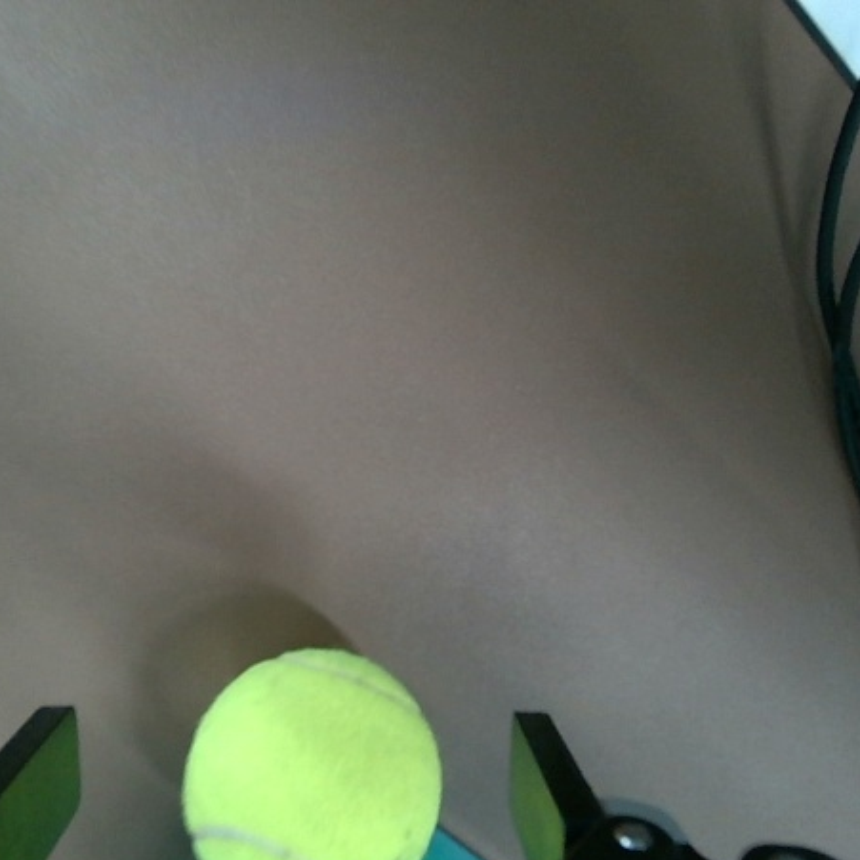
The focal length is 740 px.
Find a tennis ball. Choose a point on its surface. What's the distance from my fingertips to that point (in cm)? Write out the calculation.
Where the fingertips would meet: pixel (301, 729), depth ≈ 16.4 cm
Tennis ball: pixel (313, 773), depth ≈ 16.1 cm
Forward = object depth − fingertip depth = 16.1 − 16.4 = -0.3 cm
Right of the fingertips ≈ 0.3 cm
Down from the fingertips ≈ 0.9 cm
Distance = √(forward² + right² + down²) = √((-0.3)² + 0.3² + 0.9²) = 1.0 cm
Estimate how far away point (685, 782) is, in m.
0.26
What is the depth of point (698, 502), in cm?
24.7
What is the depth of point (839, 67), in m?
0.24
